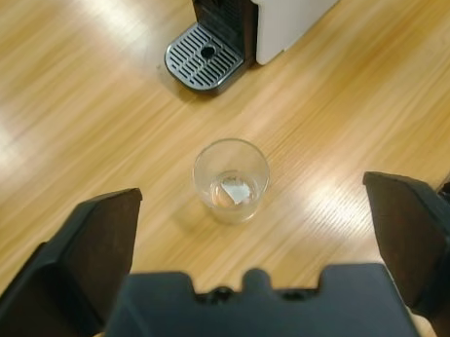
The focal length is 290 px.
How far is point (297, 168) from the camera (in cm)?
35.6
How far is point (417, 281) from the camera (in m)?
0.085
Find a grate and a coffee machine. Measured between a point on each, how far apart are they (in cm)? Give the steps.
Grate: pixel (199, 57), depth ~ 35.7 cm
Coffee machine: pixel (255, 4), depth ~ 28.5 cm
Offset in the image plane ~ 7.0 cm
Depth offset = 35.7 - 28.5 = 7.2 cm
Total distance = sqrt(offset in the image plane**2 + depth offset**2) = sqrt(7.0**2 + 7.2**2) = 10.0 cm
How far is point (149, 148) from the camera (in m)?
0.356
